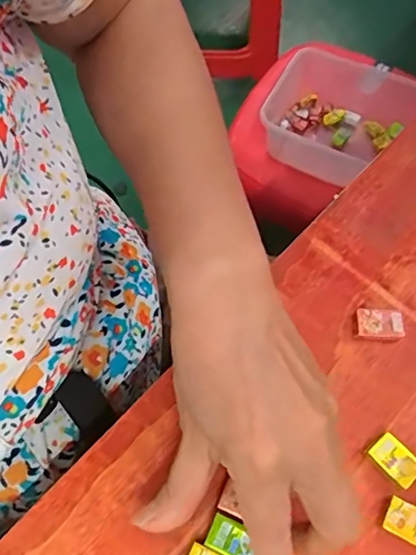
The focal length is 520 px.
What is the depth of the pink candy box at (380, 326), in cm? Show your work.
Edge pixels: (355, 323), (404, 325)
Actual size ≈ 2.8 cm
Apparent size = √((404 − 355)² + (325 − 323)²) = 49 px
Depth = focal length × actual size / apparent size = 520 × 2.8 / 49 = 29.7 cm
